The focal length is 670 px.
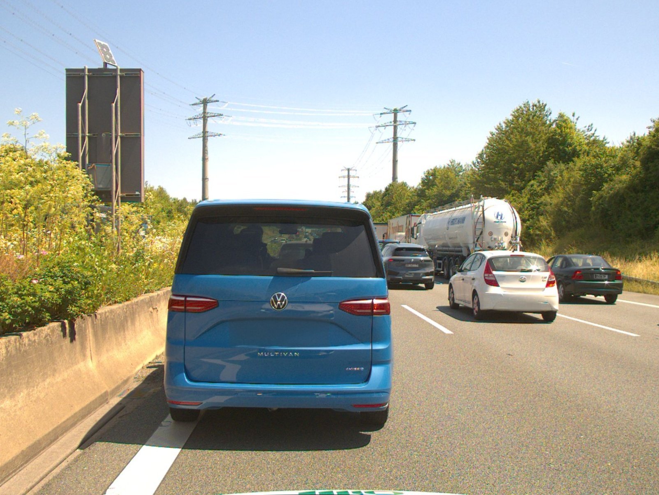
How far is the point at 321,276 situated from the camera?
197 inches

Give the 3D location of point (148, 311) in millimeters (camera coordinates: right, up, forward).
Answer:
(-2480, -833, 9040)

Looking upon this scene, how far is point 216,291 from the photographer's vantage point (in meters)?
4.96

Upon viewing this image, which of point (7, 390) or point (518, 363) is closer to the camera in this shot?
point (7, 390)

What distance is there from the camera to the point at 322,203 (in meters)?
5.02

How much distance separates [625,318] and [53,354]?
524 inches

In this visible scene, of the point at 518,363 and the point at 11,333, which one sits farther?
the point at 518,363

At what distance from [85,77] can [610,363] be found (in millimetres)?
8967

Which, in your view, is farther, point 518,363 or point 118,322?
point 518,363

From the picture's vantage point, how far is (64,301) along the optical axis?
5971 millimetres

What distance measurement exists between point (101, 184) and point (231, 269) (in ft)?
21.0

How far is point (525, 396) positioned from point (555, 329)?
658 centimetres

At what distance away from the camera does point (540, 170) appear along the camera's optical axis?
223 feet

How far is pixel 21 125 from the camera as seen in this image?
5947 mm

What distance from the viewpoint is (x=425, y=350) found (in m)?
9.82

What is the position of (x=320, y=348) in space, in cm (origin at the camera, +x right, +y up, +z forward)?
(-7, -72, 496)

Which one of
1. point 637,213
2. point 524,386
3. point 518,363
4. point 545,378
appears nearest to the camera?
point 524,386

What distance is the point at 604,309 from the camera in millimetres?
17693

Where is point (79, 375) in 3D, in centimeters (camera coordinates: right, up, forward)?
(-237, -115, 625)

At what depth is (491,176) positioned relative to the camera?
69.5 metres

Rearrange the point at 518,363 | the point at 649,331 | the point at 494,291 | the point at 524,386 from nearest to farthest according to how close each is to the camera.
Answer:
the point at 524,386, the point at 518,363, the point at 649,331, the point at 494,291

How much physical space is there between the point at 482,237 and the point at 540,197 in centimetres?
3256

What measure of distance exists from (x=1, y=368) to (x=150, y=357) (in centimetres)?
377
